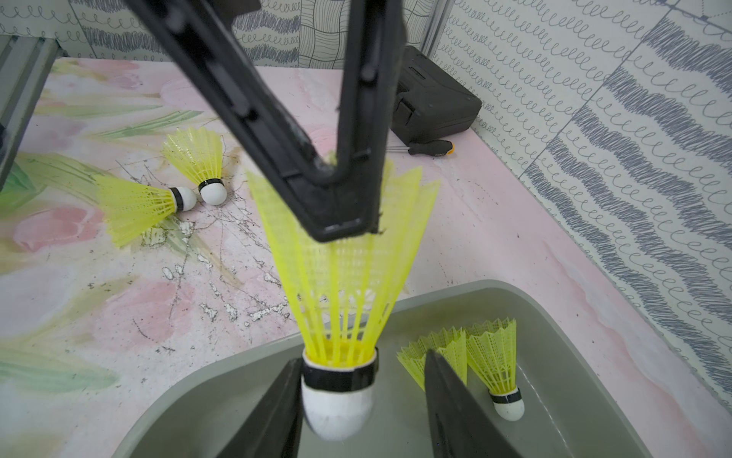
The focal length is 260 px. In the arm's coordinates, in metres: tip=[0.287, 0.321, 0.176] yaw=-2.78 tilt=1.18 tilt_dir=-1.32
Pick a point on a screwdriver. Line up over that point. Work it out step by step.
Screwdriver: at (432, 149)
Where the gripper would land: (364, 370)
Error right in the image ≈ 0.158 m
Error up in the image ≈ 0.367 m
Image right, in the arm's axes = (cos(yaw), sin(yaw)) = (cos(-2.78), sin(-2.78)) = (-0.935, -0.354)
Image up, in the arm's axes = (-sin(yaw), cos(yaw)) = (0.354, -0.935)
Move = error right · image right + error up · image up = 0.158 · (-0.935, -0.354) + 0.367 · (0.354, -0.935) = (-0.018, -0.399) m
Goal = tip + move = (0.287, 0.321) + (-0.018, -0.399) = (0.269, -0.078) m
Length of the move = √((-0.018)² + (-0.399)²) = 0.399 m
Lined up already (within 0.02 m)? 0.399 ≥ 0.02, so no
